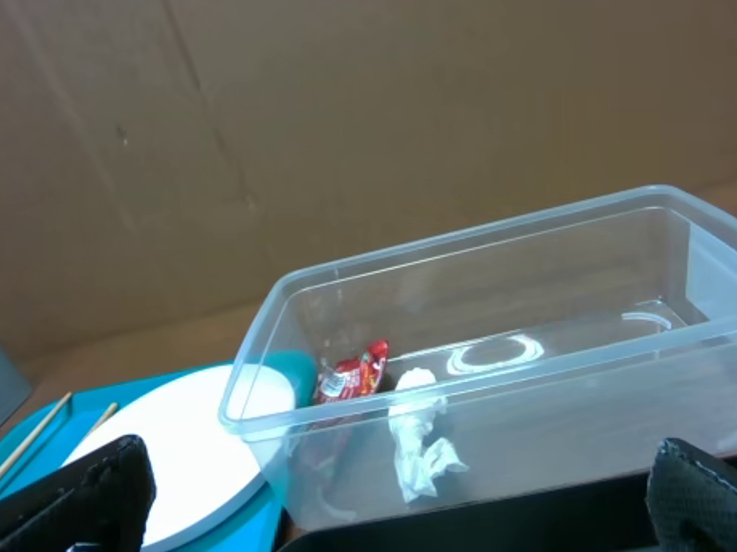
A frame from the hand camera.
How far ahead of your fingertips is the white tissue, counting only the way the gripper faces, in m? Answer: 0.147 m.
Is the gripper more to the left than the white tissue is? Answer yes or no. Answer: Yes.
